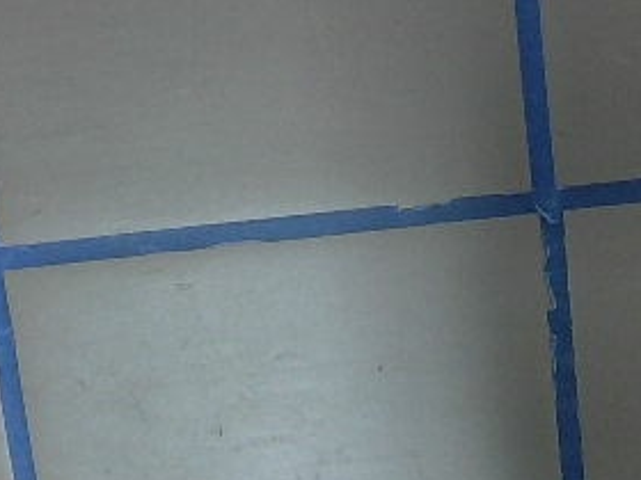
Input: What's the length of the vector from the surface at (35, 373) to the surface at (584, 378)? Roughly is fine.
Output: roughly 239 millimetres
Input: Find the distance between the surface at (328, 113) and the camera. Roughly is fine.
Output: roughly 448 millimetres
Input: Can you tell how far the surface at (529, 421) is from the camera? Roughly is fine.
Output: roughly 453 millimetres
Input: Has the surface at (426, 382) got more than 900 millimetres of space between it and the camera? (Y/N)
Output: N
